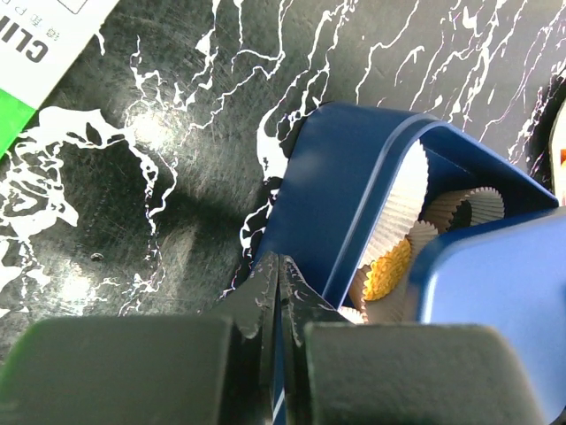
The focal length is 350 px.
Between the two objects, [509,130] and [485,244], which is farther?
[509,130]

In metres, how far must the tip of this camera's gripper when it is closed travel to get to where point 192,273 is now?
0.044

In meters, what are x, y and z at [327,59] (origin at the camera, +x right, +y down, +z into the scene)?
(0.020, -0.073, 0.161)

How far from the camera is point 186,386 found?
0.031 meters

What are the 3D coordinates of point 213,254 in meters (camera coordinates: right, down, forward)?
(-0.034, 0.018, 0.164)

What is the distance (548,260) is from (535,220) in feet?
0.127

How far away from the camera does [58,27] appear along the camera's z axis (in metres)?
0.089

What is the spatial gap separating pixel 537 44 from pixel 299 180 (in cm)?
23.2

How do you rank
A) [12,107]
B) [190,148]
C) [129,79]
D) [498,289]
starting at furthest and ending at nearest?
[498,289] → [190,148] → [129,79] → [12,107]

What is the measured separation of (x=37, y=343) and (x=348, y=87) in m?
0.170

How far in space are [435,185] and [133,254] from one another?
0.183 m

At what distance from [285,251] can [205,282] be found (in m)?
0.045

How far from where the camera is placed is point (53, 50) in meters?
0.089

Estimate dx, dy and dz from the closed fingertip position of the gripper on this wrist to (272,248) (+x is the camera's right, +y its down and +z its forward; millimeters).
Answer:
(-3, -4, 12)

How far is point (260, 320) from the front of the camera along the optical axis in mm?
78

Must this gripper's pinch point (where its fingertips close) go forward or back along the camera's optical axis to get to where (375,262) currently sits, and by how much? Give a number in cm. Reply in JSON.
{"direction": "forward", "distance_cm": 5.8}

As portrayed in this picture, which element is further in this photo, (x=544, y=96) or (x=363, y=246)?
(x=544, y=96)

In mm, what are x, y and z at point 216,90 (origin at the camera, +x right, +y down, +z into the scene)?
(-27, -50, 138)

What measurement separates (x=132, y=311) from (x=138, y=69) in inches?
3.94

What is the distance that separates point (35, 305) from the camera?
129 mm

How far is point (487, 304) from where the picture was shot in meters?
0.190

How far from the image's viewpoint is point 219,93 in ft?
0.458

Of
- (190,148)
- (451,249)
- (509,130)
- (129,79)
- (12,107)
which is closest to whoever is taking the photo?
(12,107)

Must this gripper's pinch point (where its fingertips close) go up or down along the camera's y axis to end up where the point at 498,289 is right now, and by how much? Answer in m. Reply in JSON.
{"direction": "down", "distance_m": 0.022}

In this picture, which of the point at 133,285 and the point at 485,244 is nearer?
the point at 133,285

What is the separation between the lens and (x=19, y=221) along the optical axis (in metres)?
0.118

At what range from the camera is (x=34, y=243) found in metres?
0.122
